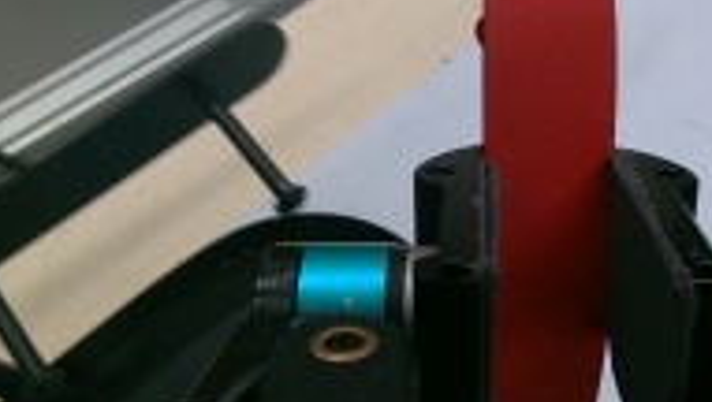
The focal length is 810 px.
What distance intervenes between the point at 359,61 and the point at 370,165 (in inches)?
2.89

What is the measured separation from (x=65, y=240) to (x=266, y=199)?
100mm

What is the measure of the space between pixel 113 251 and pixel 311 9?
0.550ft

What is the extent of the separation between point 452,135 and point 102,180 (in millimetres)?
225

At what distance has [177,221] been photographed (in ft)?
1.36

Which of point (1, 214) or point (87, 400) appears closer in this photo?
point (1, 214)

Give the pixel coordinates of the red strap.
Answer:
(546, 236)

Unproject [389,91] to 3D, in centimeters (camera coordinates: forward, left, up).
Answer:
(43.0, -1.9, 5.8)

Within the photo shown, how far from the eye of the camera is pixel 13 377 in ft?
0.96

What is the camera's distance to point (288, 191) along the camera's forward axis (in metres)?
0.20

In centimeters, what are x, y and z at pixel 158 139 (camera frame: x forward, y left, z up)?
(21.2, 4.8, 1.6)

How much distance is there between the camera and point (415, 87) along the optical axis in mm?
414

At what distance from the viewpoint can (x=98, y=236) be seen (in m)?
0.42

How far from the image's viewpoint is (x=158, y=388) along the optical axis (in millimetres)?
365

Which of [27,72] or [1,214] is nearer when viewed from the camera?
[1,214]

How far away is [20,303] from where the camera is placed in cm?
40.7

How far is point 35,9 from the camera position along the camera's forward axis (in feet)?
4.02

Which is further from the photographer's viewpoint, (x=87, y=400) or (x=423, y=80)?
(x=423, y=80)
